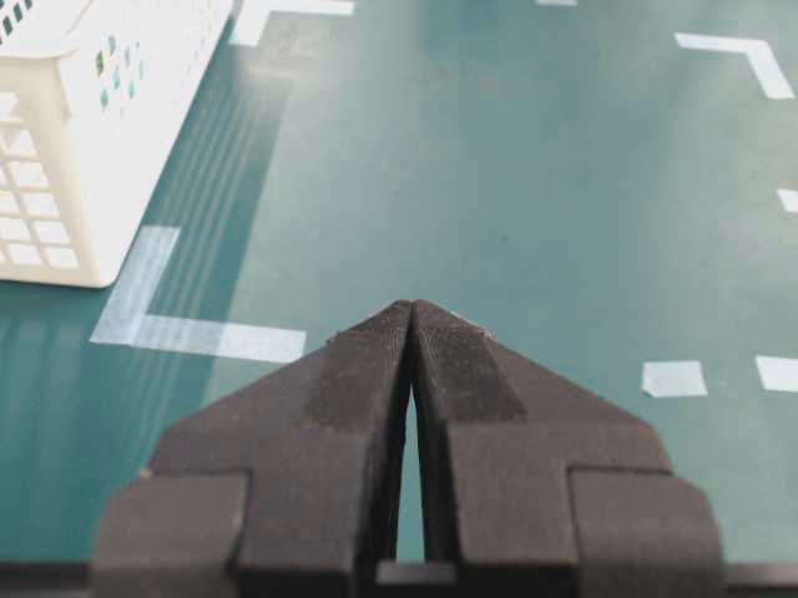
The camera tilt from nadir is 43 deg.
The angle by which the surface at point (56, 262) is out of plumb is 1 deg.
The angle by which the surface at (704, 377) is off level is 0 deg.
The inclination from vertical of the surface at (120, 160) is 3 deg.
